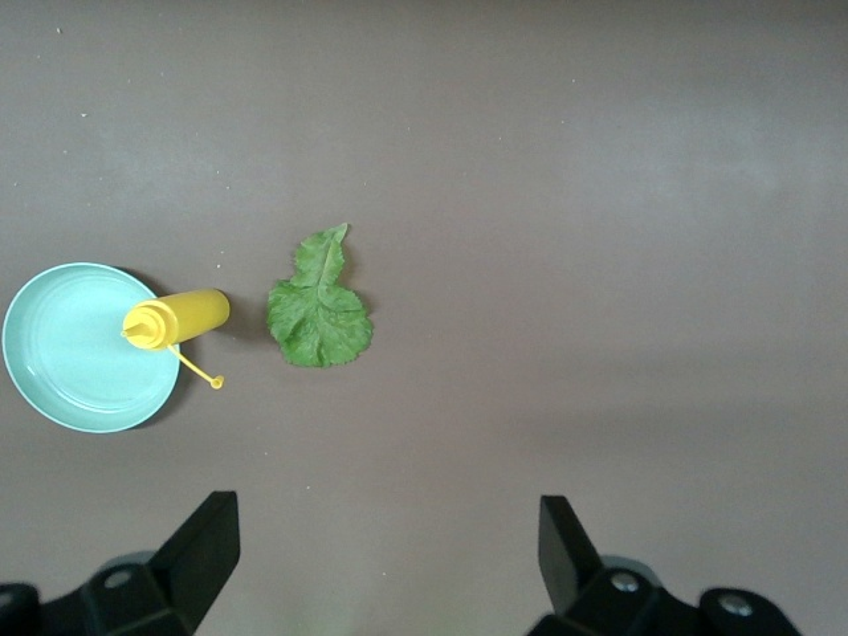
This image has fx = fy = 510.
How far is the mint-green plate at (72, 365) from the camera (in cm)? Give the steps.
Actual span ≈ 19.8 cm
Opposite edges: (57, 266), (116, 430)
Span in the image = √((116 − 57)² + (430 − 266)²) = 174 px
Depth = focal length × actual span / span in the image = 510 × 19.8 / 174 = 58.0 cm
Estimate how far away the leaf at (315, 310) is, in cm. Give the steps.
Actual span ≈ 14.4 cm
Opposite edges: (300, 245), (329, 365)
Span in the image = √((329 − 300)² + (365 − 245)²) = 123 px
Depth = focal length × actual span / span in the image = 510 × 14.4 / 123 = 59.7 cm
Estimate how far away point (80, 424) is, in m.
0.60
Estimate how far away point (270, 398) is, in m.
0.62
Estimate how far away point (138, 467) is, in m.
0.63
